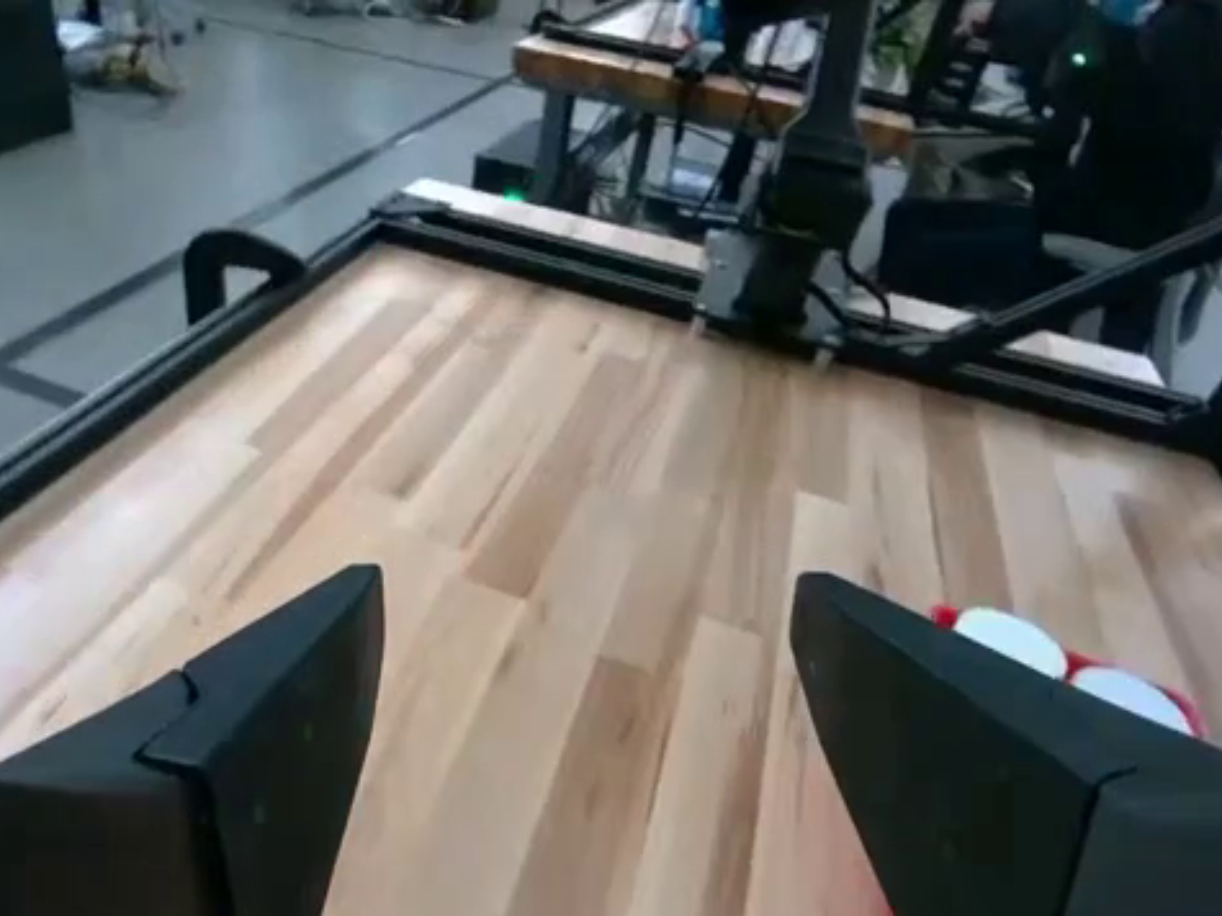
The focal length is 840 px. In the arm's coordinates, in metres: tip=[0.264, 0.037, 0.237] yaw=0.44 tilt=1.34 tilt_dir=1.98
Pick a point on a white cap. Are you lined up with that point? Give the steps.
White cap: at (1014, 629)
Where the gripper would land if lowered straight down: below the image
Offset right in the image ≈ 0.232 m
Offset up in the image ≈ 0.190 m
Image right, in the arm's axes = (cos(yaw), sin(yaw)) = (cos(0.44), sin(0.44)) = (0.905, 0.426)
Image up, in the arm's axes = (-sin(yaw), cos(yaw)) = (-0.426, 0.905)
Move = offset right × image right + offset up × image up = 0.232 × (0.905, 0.426) + 0.190 × (-0.426, 0.905) = (0.129, 0.271) m
Target = tip + move = (0.264, 0.037) + (0.129, 0.271) = (0.393, 0.308) m
Length of the move = √(0.129² + 0.271²) = 0.300 m
Lined up (within 0.02 m)? 0.300 ≥ 0.02, so no
